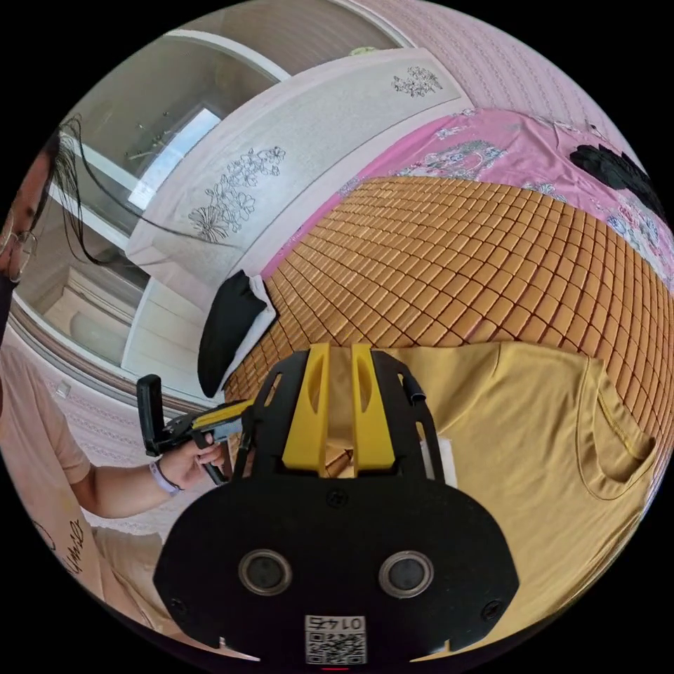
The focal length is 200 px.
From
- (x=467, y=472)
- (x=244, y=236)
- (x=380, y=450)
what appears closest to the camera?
(x=380, y=450)

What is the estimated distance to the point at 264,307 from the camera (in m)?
0.469

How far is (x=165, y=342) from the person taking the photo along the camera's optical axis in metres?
0.852

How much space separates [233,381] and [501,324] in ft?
2.047

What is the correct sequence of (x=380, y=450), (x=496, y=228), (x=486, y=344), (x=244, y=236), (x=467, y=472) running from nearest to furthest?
(x=380, y=450)
(x=467, y=472)
(x=486, y=344)
(x=496, y=228)
(x=244, y=236)

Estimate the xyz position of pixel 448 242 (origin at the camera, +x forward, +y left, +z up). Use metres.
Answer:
(0.274, -0.188, 0.170)

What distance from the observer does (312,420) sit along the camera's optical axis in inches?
2.83

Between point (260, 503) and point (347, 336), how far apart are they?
29.7cm

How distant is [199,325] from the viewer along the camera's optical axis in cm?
91.6

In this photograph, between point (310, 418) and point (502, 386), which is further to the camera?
point (502, 386)

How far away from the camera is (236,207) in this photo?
1.963 ft

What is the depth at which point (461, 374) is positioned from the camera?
186mm

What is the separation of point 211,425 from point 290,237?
0.745 m

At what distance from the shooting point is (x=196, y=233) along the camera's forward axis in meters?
0.585

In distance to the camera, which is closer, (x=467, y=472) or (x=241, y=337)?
(x=467, y=472)

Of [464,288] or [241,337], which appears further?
[241,337]

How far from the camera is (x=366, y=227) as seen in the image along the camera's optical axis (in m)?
0.444

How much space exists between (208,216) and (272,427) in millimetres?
865

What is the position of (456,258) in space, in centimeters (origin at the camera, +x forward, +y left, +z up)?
(25.4, -18.4, 13.1)

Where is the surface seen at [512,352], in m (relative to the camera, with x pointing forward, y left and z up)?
(0.157, -0.184, -0.009)

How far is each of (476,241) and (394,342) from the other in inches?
8.47

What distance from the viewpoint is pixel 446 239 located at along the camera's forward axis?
0.915 feet

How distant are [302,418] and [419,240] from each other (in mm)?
369
